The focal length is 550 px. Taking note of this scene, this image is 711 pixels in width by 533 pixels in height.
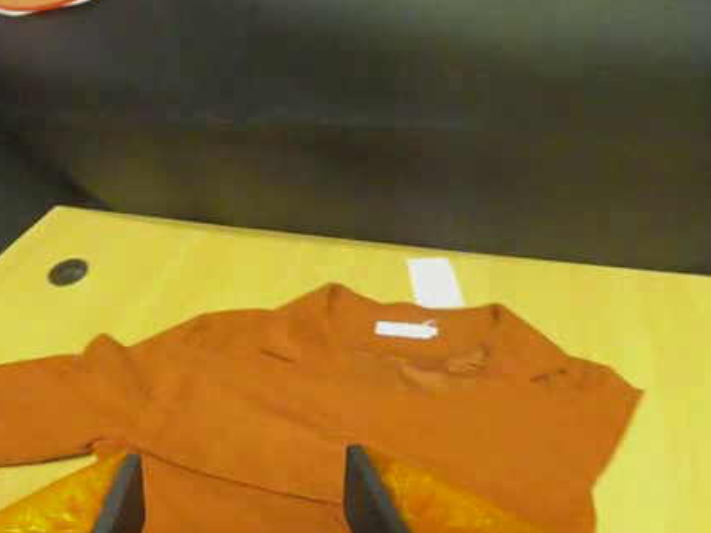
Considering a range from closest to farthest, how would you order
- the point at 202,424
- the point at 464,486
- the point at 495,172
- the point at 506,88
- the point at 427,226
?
the point at 464,486 < the point at 202,424 < the point at 506,88 < the point at 495,172 < the point at 427,226

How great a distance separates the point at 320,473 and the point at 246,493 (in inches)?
2.30

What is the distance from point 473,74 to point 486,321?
0.27 m

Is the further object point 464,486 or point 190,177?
point 190,177

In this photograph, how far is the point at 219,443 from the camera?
1.309ft

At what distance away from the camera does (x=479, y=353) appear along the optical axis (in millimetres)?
491

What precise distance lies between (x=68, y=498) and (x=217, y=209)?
589 mm

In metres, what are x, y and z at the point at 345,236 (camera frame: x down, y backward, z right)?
(-0.042, -0.659, -0.012)

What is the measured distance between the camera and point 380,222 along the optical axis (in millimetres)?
627

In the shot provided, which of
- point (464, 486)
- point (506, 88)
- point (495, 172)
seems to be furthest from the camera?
point (495, 172)

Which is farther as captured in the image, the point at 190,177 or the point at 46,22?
the point at 190,177

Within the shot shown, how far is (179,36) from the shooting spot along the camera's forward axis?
1.577ft

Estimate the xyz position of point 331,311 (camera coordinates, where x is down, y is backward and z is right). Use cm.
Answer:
(5.1, -53.3, -2.2)

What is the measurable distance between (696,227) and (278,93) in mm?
502

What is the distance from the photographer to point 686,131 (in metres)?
0.46

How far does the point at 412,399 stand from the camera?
443 millimetres

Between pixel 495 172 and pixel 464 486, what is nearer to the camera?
pixel 464 486

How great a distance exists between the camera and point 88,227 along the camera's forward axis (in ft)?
2.28

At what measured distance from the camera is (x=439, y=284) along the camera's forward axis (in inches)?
23.31

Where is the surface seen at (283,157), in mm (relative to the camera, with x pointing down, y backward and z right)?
(-135, -575, -77)

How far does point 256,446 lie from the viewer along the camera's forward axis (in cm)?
39.1

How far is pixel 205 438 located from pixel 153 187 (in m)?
0.40

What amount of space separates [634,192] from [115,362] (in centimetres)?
57.1
